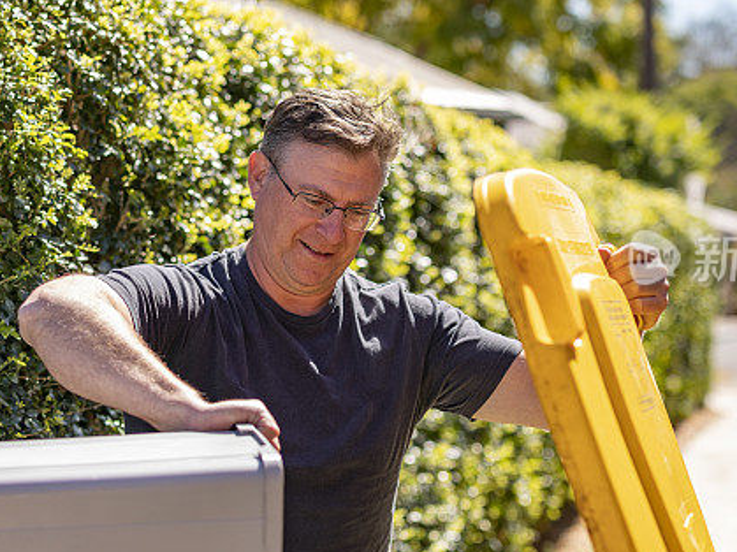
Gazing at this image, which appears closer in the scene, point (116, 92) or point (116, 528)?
point (116, 528)

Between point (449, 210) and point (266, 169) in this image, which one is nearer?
point (266, 169)

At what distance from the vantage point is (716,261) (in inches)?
531

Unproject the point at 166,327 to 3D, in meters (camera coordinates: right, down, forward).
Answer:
(-0.35, 0.09, 2.15)

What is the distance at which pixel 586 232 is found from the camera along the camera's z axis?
6.88 feet

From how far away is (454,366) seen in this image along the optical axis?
8.07ft

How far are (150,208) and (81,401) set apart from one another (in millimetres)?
535

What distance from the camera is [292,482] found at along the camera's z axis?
87.9 inches

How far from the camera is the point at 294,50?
12.2 ft

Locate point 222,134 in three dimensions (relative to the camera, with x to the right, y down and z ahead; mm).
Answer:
(-395, -383, 3318)

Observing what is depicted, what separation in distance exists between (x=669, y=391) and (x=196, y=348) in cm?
916

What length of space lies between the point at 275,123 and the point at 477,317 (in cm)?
281

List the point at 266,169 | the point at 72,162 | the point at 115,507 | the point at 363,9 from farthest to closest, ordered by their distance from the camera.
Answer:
the point at 363,9, the point at 72,162, the point at 266,169, the point at 115,507

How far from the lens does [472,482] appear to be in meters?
5.15

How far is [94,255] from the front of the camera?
9.79 feet

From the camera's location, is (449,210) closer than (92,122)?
No

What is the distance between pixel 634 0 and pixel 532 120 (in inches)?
805

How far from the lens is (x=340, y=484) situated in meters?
2.29

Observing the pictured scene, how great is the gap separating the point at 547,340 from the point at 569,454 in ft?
0.53

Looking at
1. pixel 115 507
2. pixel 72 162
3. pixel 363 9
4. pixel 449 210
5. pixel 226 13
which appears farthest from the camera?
pixel 363 9

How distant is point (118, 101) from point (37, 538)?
1.79 meters

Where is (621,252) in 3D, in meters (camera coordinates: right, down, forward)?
(0.47, -0.04, 2.29)

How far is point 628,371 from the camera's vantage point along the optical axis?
6.29 ft
